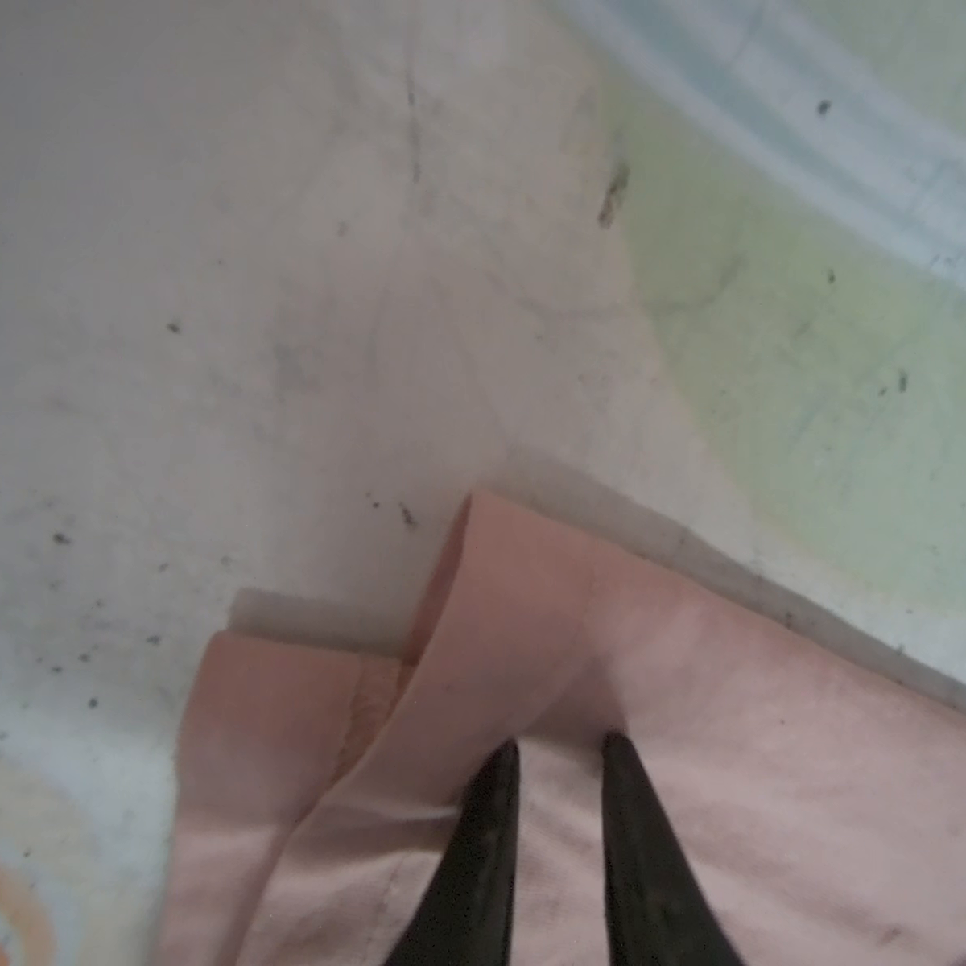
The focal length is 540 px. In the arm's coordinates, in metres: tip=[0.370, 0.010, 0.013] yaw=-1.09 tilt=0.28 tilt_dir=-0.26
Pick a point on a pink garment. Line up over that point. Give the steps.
Pink garment: at (885, 836)
Where the gripper would land: (556, 768)
Error right in the picture ≈ 0.078 m
Error up in the picture ≈ -0.035 m
Picture right, in the arm's axes = (cos(yaw), sin(yaw)) = (cos(-1.09), sin(-1.09)) = (0.462, -0.887)
Picture up, in the arm's axes = (-sin(yaw), cos(yaw)) = (0.887, 0.462)
Move = error right × picture right + error up × picture up = 0.078 × (0.462, -0.887) + (-0.035) × (0.887, 0.462) = (0.005, -0.085) m
Target = tip + move = (0.370, 0.010) + (0.005, -0.085) = (0.375, -0.075) m
Length of the move = √(0.005² + (-0.085)²) = 0.085 m
Lined up already (within 0.02 m)? 0.085 ≥ 0.02, so no
